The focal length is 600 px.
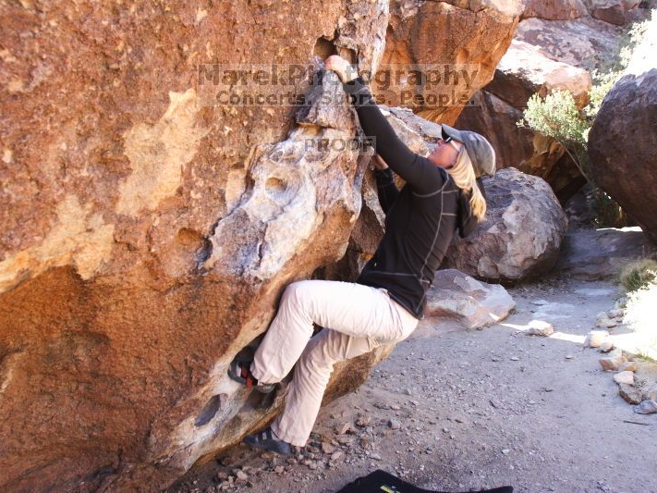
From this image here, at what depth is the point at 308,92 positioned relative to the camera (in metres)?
2.64

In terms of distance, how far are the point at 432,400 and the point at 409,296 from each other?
1484mm

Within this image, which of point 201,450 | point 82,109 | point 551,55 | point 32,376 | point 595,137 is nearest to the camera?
point 82,109

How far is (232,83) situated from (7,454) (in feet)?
5.47

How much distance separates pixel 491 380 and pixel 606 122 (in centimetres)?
430

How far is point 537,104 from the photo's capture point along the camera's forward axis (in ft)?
32.9

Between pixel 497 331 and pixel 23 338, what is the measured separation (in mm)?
4137

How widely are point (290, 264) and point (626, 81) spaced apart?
235 inches

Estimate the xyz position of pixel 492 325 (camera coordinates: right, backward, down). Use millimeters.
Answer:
(1512, -5554, 726)

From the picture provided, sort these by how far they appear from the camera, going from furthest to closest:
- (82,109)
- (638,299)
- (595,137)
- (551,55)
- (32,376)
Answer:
(551,55), (595,137), (638,299), (32,376), (82,109)

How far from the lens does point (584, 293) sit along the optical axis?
669 centimetres

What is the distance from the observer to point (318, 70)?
8.83 ft

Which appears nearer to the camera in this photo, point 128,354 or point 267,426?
point 128,354

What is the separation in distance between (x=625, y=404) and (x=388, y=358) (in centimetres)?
171

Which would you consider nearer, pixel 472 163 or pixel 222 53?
pixel 222 53

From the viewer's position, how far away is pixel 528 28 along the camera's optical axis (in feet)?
42.9

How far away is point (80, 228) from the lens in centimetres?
203

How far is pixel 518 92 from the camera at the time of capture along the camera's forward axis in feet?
35.3

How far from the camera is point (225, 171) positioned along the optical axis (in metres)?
2.42

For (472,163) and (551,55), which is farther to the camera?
(551,55)

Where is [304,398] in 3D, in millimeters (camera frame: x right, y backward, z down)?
(-110, -2774, 696)

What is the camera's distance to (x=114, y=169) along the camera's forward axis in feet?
6.86

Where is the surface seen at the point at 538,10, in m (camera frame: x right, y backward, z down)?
(4.65, -13.29, -5.22)
